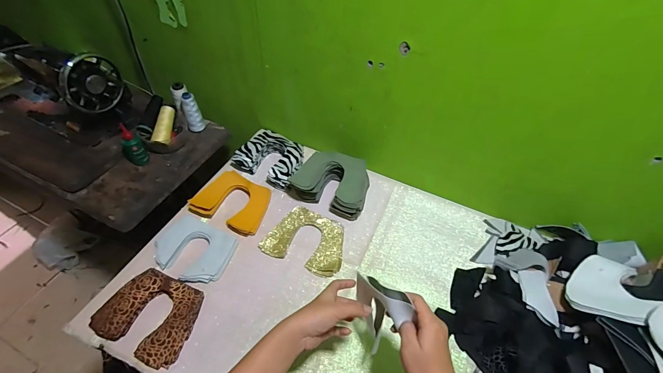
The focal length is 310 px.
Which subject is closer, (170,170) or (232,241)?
(232,241)

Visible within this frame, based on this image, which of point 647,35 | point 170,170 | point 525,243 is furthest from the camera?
point 170,170

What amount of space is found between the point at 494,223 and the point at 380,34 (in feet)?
1.630

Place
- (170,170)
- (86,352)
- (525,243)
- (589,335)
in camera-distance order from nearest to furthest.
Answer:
(589,335)
(525,243)
(170,170)
(86,352)

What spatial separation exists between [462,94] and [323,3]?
0.317 metres

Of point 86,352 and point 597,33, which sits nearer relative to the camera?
point 597,33

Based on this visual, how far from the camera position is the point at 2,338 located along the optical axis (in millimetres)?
1239

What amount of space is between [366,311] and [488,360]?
0.912ft

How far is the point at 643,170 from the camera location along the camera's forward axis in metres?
0.549

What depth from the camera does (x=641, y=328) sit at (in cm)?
47.5

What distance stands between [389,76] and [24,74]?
3.294ft

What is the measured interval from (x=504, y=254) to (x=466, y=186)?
176 mm

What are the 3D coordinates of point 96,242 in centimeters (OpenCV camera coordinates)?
(-104.9, 25.0, 139.7)

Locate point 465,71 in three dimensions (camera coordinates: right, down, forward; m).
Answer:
(0.240, -0.206, 0.559)

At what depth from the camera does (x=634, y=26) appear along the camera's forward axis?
1.375 feet

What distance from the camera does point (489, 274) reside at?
65.0 centimetres

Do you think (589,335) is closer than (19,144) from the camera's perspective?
Yes

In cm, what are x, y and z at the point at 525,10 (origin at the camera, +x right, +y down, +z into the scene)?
(28.5, -25.9, 46.1)

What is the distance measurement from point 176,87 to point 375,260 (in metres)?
0.700

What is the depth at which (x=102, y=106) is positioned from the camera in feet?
2.615

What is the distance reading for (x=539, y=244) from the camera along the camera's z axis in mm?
693

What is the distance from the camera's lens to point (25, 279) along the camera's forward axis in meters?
1.353

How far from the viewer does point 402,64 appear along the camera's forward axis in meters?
0.603
